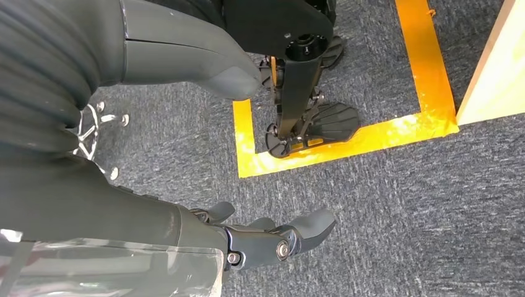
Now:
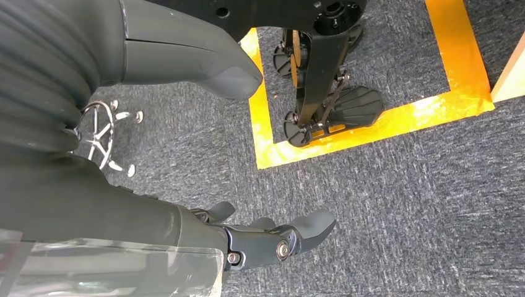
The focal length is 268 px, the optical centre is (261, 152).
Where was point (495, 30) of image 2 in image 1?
[462, 58]
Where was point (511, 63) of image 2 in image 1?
[469, 92]
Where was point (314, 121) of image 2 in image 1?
[293, 134]
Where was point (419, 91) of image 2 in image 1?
[393, 110]
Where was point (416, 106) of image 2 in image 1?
[390, 125]
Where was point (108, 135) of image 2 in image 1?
[92, 137]
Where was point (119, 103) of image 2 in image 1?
[105, 105]
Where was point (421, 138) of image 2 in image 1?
[393, 155]
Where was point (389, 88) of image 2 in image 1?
[365, 106]
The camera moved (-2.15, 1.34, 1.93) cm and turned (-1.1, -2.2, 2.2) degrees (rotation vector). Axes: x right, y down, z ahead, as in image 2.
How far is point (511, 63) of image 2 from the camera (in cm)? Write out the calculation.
Match in image 1: (469, 92)
Lens distortion: small
Corrected for the turn = (469, 92) rotated by (1.1, 2.2, -2.2) degrees = (484, 76)
Parallax in x = 484 - 511 = -27 px
Pixels from centre = 484 - 261 = 223 px
Depth = (focal length * move right - pixels from centre * move ahead) / parallax = (268 * (-2.15) - 223 * 1.93) / (-27) = (-576.2 - 430.39) / (-27) = -1006.59 / (-27) = 37.3 cm
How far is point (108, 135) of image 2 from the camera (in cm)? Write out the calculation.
Match in image 1: (92, 137)
Lens distortion: small
Corrected for the turn = (92, 137) rotated by (1.1, 2.2, -2.2) degrees = (105, 138)
Parallax in x = 105 - 108 = -3 px, too small to triangulate
Depth: about 113.2 cm
